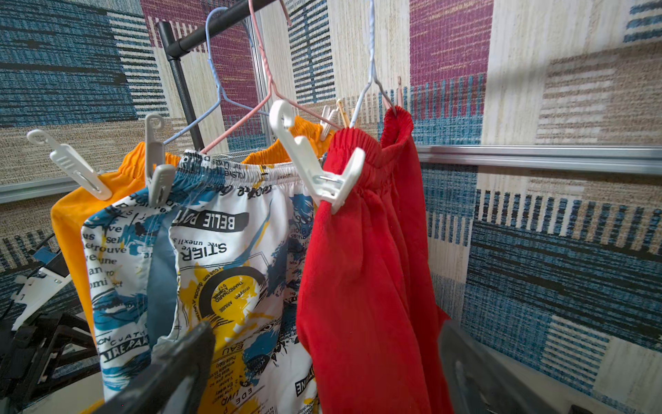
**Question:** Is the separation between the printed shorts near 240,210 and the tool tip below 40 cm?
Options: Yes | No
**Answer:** Yes

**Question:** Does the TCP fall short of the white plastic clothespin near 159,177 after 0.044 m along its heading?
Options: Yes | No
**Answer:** Yes

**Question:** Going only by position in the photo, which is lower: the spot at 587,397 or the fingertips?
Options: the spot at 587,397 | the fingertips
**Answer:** the spot at 587,397

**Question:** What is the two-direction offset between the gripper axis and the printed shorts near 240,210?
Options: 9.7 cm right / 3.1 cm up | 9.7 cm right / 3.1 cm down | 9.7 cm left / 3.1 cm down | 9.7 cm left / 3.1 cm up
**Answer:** 9.7 cm left / 3.1 cm down

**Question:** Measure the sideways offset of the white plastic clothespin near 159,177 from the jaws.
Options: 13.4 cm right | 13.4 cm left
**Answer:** 13.4 cm left

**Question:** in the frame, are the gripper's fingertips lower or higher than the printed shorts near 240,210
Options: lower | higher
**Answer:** lower

